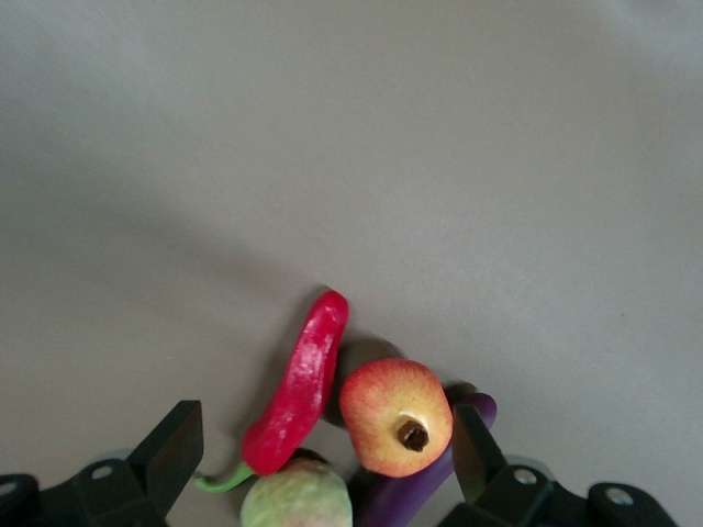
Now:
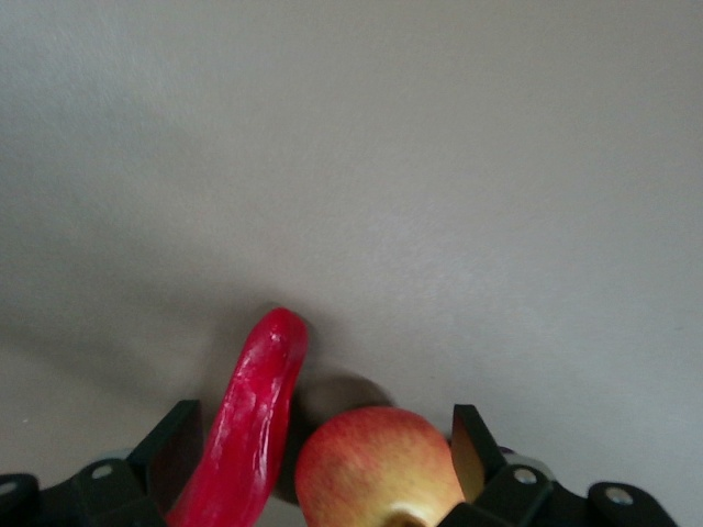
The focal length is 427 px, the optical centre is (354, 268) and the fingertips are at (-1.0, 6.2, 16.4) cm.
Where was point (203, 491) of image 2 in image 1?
[281, 404]
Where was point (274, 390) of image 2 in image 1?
[327, 342]
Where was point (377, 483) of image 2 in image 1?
[392, 398]
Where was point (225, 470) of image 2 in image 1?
[295, 392]
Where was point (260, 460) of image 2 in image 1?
[318, 387]
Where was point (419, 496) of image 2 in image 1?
[417, 407]
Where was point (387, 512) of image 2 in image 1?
[397, 414]
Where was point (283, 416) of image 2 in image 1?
[333, 361]
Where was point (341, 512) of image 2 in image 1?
[369, 414]
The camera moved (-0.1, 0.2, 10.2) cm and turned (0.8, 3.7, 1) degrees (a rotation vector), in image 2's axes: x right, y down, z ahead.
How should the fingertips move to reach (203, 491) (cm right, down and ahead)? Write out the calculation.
Match in image 1: (281, 404)
Lens distortion: small
With the camera's turn undone = (281, 404) rotated by (-0.8, -3.7, -1) degrees = (254, 414)
Shift in y = 414 - 491 = -77 px
Pixels from centre = 414 - 268 = 146 px
Depth = (focal length × move down - pixels from centre × move ahead) / shift = (427 × 0.2 - 146 × 10.2) / (-77) = (85.4 - 1489.2) / (-77) = -1403.8 / (-77) = 18.2 cm
Right of the camera = (x - centre x) × depth / focal length = (203 - 354) × 18.2 / 427 = -6.4 cm
Down from the camera = (y - centre y) × depth / focal length = (491 - 268) × 18.2 / 427 = 9.5 cm
From the fingertips = (right, down, depth) - fingertips = (-6.4, 9.5, 18.2) - (-1.0, 6.2, 16.4) = (-5.4, 3.3, 1.8) cm
If I closed now, would that point be between the fingertips? no
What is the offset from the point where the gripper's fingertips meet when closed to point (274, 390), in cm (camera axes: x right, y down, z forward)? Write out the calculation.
Match in image 1: (327, 342)
Lens distortion: small
With the camera's turn undone = (327, 342) rotated by (-0.8, -3.7, -1) degrees = (300, 349)
Shift in y = 349 - 390 = -41 px
Pixels from centre = 349 - 268 = 81 px
Depth = (focal length × move down - pixels from centre × move ahead) / shift = (427 × 0.2 - 81 × 10.2) / (-41) = (85.4 - 826.2) / (-41) = -740.8 / (-41) = 18.1 cm
Right of the camera = (x - centre x) × depth / focal length = (274 - 354) × 18.1 / 427 = -3.4 cm
Down from the camera = (y - centre y) × depth / focal length = (390 - 268) × 18.1 / 427 = 5.2 cm
From the fingertips = (right, down, depth) - fingertips = (-3.4, 5.2, 18.1) - (-1.0, 6.2, 16.4) = (-2.4, -1.0, 1.7) cm
If I closed now, would that point be between the fingertips? no
